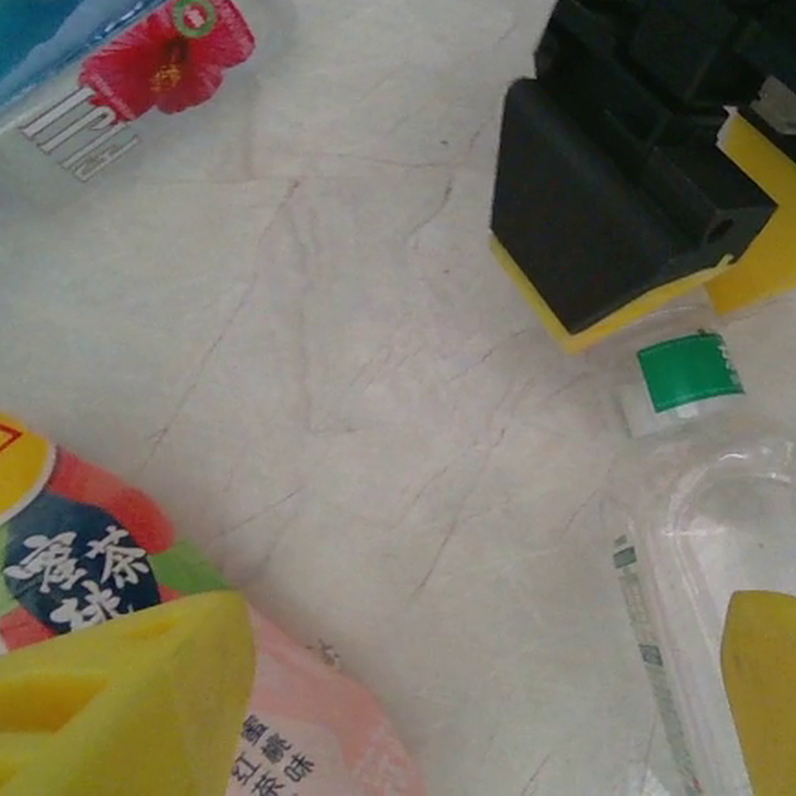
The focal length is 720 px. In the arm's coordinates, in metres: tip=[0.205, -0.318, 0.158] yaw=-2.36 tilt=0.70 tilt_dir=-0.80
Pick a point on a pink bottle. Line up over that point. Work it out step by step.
Pink bottle: pixel (34, 594)
Going straight down, the gripper lands at: (479, 577)
Error right in the image ≈ -0.106 m
Error up in the image ≈ 0.000 m
Image right, in the arm's axes = (cos(yaw), sin(yaw)) = (cos(-2.36), sin(-2.36)) = (-0.710, -0.704)
Image up, in the arm's axes = (-sin(yaw), cos(yaw)) = (0.704, -0.710)
Move = error right * image right + error up * image up = -0.106 * (-0.710, -0.704) + 0.000 * (0.704, -0.710) = (0.075, 0.075) m
Goal = tip + move = (0.205, -0.318) + (0.075, 0.075) = (0.280, -0.243) m
Distance to move = sqrt(0.075^2 + 0.075^2) = 0.106 m
Lined up before moving (within 0.02 m)? 0.106 >= 0.02, so no
